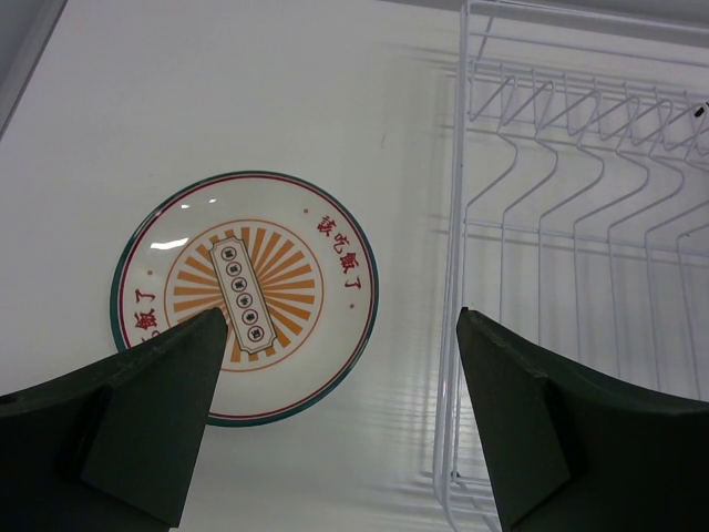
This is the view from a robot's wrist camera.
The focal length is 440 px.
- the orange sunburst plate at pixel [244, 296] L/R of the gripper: Left
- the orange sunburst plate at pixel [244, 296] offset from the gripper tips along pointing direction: 12.3 cm
